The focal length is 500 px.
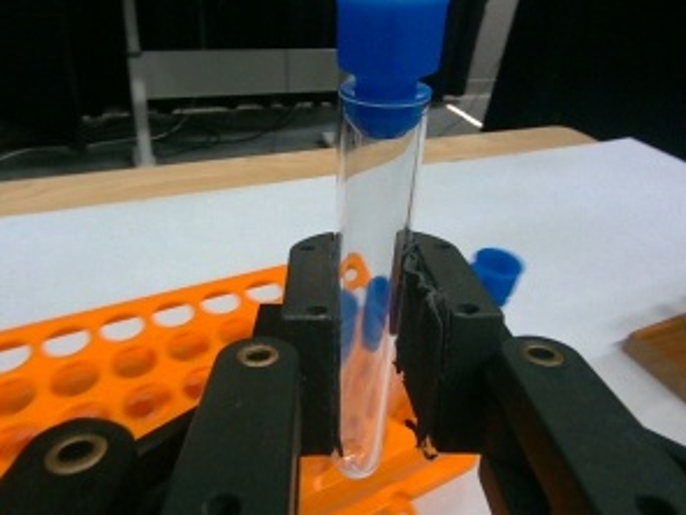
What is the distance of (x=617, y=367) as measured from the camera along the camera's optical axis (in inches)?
12.06

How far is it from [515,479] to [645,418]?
0.833ft

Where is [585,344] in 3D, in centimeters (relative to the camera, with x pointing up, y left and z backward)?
(-5.4, -15.1, -32.0)

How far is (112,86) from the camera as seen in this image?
2000 mm

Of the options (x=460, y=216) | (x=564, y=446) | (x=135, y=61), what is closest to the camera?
(x=564, y=446)

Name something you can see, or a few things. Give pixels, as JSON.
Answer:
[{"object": "clear test tube", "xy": [376, 270]}]

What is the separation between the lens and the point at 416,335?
0.281ft

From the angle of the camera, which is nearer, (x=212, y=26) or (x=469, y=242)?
(x=469, y=242)

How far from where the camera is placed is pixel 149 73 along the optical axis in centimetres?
158.8

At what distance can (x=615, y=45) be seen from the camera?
1184 millimetres

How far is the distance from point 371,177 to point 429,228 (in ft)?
1.137

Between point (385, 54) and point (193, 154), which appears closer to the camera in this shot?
point (385, 54)

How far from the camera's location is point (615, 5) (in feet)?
3.833

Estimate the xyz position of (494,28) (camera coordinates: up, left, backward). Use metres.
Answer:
(1.161, -0.769, -2.588)

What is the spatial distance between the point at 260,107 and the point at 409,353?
7.706 ft

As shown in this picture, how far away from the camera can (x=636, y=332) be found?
0.311 m

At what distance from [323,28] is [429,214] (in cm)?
195.6

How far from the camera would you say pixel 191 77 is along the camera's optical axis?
5.421 ft
